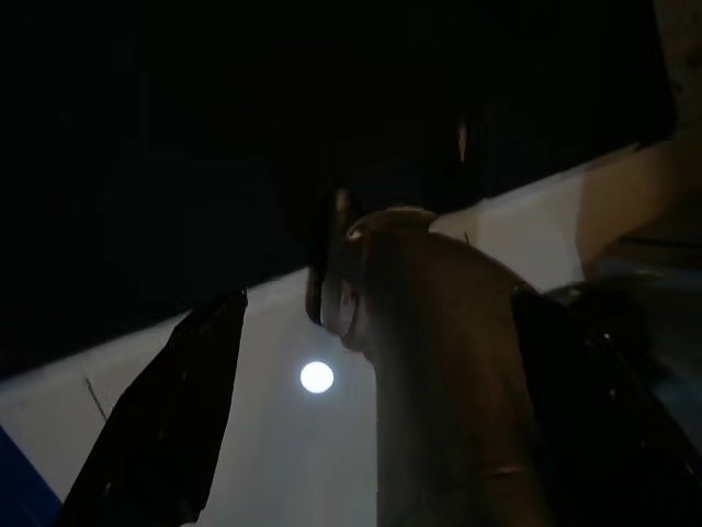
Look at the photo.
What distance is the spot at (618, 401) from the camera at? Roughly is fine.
3 inches
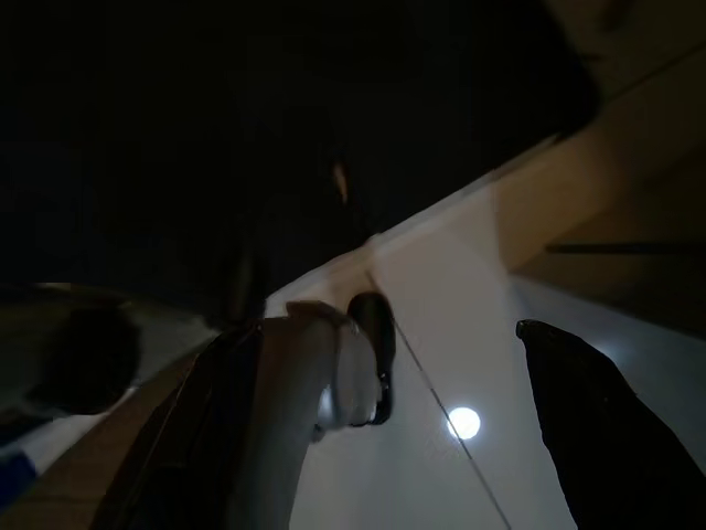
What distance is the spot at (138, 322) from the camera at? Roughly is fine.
15 inches
